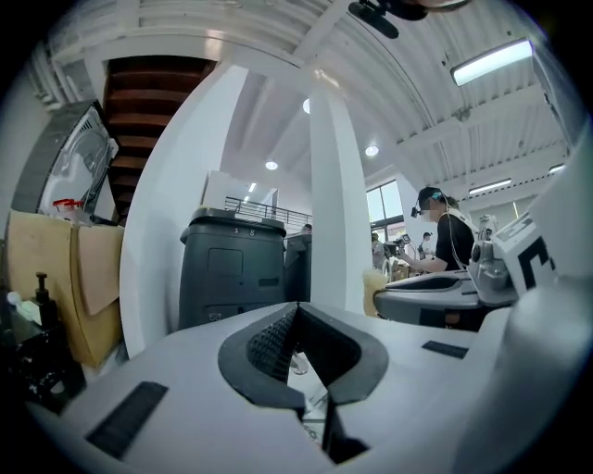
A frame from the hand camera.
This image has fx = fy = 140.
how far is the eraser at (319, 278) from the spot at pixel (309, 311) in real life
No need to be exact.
This photo doesn't show any eraser.
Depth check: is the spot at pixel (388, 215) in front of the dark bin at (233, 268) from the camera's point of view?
nope
